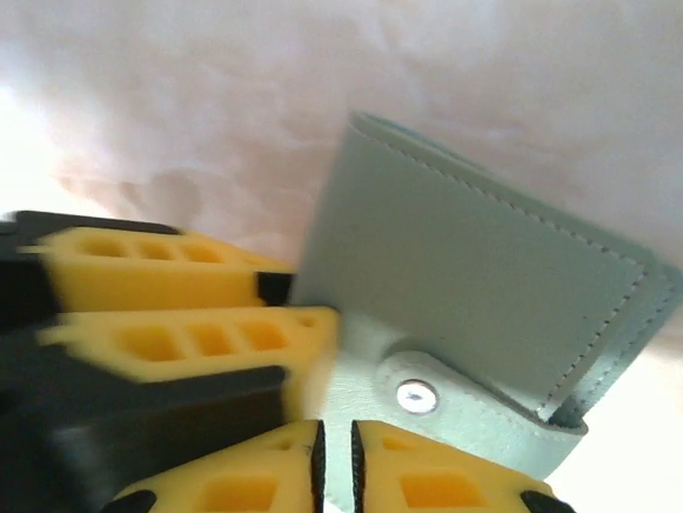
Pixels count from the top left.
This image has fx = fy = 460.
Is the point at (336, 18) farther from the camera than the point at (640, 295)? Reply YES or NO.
YES.
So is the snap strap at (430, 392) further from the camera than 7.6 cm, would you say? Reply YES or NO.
YES.
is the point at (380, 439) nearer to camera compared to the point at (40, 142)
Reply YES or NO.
YES.
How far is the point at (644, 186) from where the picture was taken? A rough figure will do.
~10 cm.
